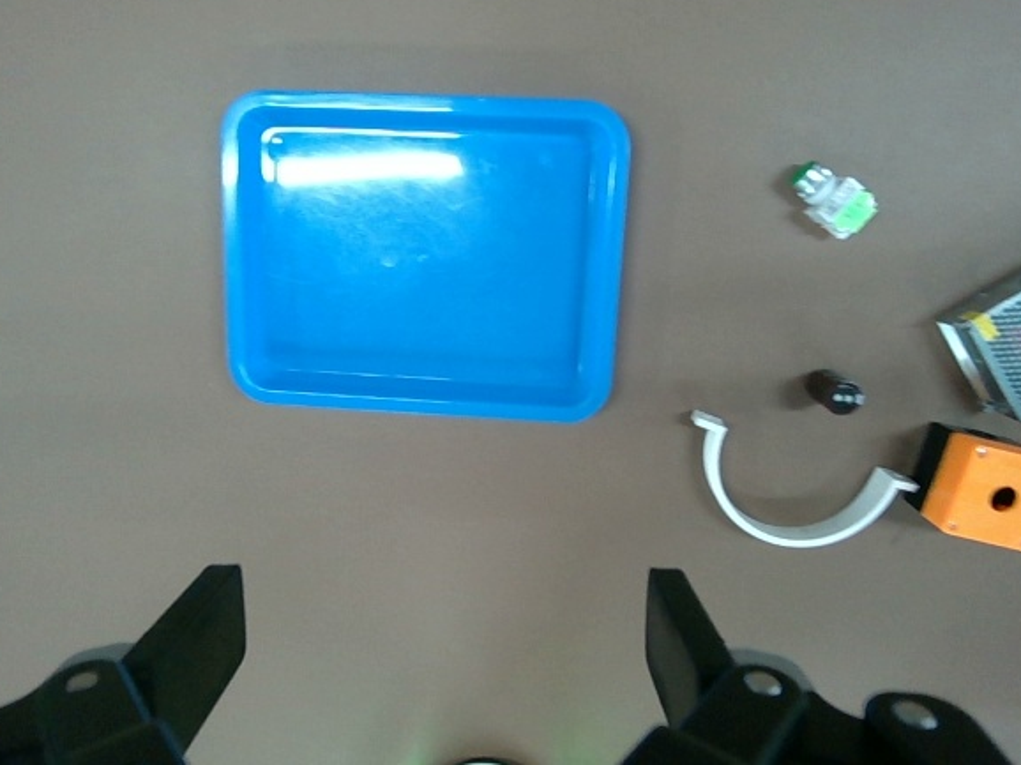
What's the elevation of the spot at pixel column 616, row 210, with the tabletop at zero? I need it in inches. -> Relative to the tabletop, the height of the spot at pixel column 616, row 210 is 1.0 in.
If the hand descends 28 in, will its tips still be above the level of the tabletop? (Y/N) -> N
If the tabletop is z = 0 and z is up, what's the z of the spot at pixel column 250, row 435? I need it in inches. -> The spot at pixel column 250, row 435 is 0.0 in above the tabletop.
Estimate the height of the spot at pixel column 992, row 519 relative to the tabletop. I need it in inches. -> Measured up from the tabletop, the spot at pixel column 992, row 519 is at 2.2 in.
